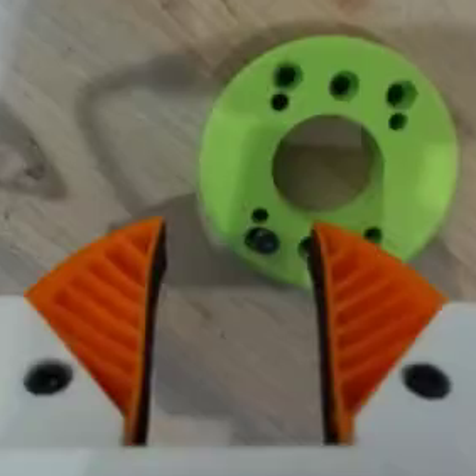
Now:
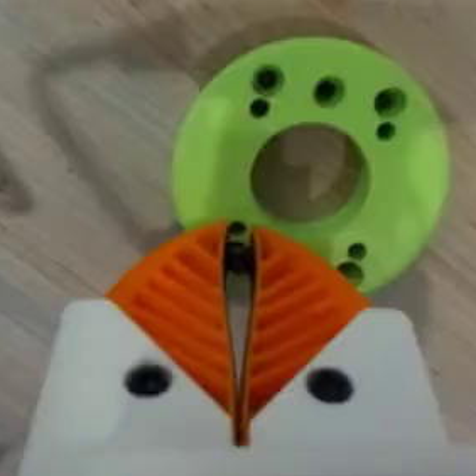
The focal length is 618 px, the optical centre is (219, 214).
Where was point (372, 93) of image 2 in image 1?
[384, 86]
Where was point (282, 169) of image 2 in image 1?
[301, 159]
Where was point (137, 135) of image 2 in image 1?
[165, 128]
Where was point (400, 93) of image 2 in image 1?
[411, 86]
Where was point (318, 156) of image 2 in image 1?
[334, 145]
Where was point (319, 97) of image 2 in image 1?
[335, 90]
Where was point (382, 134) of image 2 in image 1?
[394, 124]
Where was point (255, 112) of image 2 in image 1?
[276, 106]
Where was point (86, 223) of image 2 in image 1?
[115, 210]
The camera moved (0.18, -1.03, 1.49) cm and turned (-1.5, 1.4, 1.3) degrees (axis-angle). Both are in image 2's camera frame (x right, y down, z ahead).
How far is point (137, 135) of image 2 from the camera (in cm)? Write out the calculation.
Same point in image 1: (165, 128)
Lens distortion: small
With the camera's turn undone = (165, 128) rotated by (1.5, -1.4, -1.3) degrees = (147, 113)
Parallax in y = 113 - 135 = -22 px
Pixels from centre = 113 - 214 = -101 px
Depth = (focal length * move down - pixels from centre * move ahead) / parallax = (618 * (-1.03) - (-101) * 1.49) / (-22) = (-636.54 - (-150.49)) / (-22) = -486.05 / (-22) = 22.1 cm
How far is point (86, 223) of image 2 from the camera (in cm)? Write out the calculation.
Same point in image 1: (115, 210)
Lens distortion: small
With the camera's turn undone = (115, 210) rotated by (1.5, -1.4, -1.3) degrees = (99, 196)
Parallax in y = 196 - 223 = -27 px
Pixels from centre = 196 - 214 = -18 px
Depth = (focal length * move down - pixels from centre * move ahead) / parallax = (618 * (-1.03) - (-18) * 1.49) / (-27) = (-636.54 - (-26.82)) / (-27) = -609.72 / (-27) = 22.6 cm
